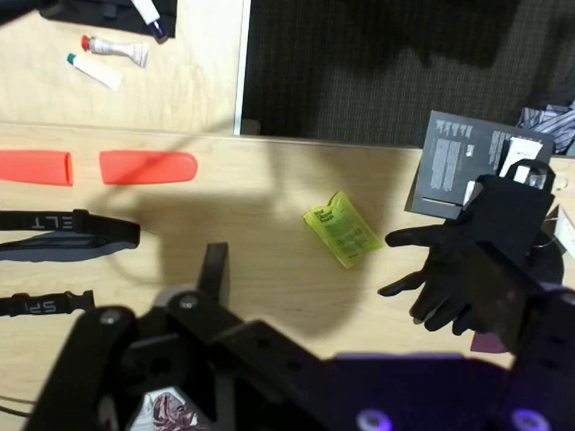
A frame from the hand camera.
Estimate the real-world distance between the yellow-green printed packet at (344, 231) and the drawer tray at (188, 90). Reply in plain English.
Straight-line distance, the yellow-green printed packet at (344, 231) to the drawer tray at (188, 90): 0.279 metres.
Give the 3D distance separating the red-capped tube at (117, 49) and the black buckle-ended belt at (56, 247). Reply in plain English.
A straight line from the red-capped tube at (117, 49) to the black buckle-ended belt at (56, 247) would be 0.264 metres long.
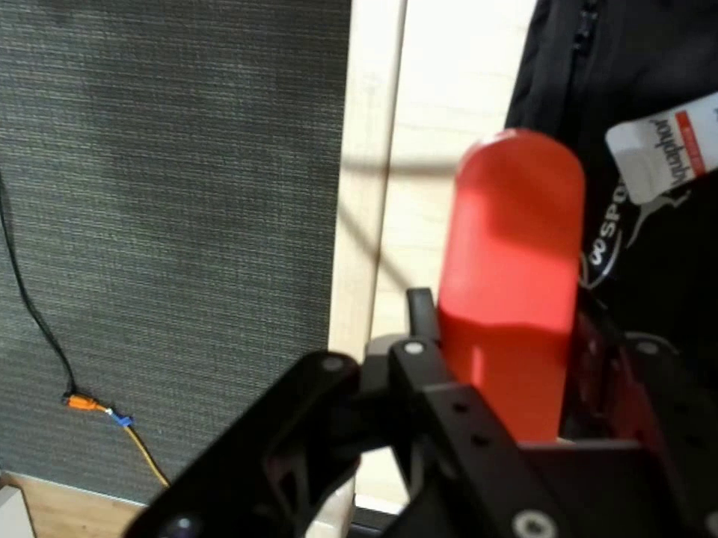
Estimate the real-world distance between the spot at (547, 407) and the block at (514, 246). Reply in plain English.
Straight-line distance, the spot at (547, 407) to the block at (514, 246): 0.048 metres.
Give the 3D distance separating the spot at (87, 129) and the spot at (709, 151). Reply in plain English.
A straight line from the spot at (87, 129) to the spot at (709, 151) would be 1.116 metres long.
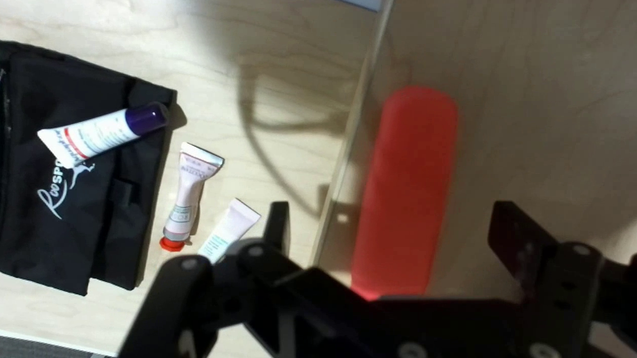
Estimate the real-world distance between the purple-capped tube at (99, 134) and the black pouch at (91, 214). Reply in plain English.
Straight-line distance, the purple-capped tube at (99, 134) to the black pouch at (91, 214): 0.069 metres.
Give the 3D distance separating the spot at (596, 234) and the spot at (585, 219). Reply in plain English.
A straight line from the spot at (596, 234) to the spot at (585, 219) would be 0.013 metres long.
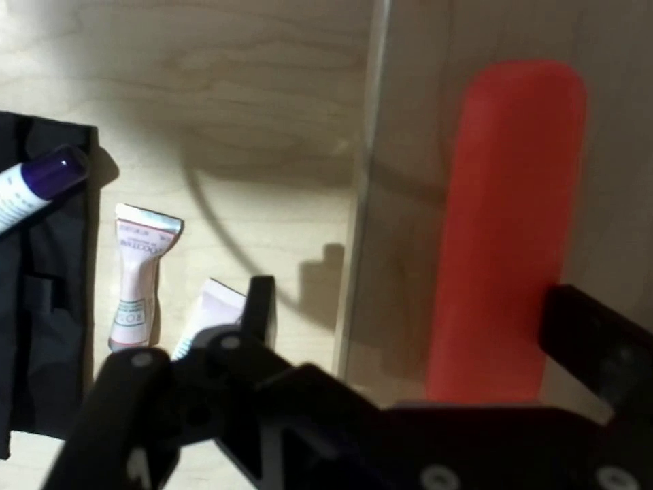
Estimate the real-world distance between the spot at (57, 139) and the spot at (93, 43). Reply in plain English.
Straight-line distance, the spot at (57, 139) to the spot at (93, 43): 0.044 metres.
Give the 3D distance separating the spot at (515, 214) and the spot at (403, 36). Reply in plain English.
A straight line from the spot at (515, 214) to the spot at (403, 36) would be 0.059 metres long.
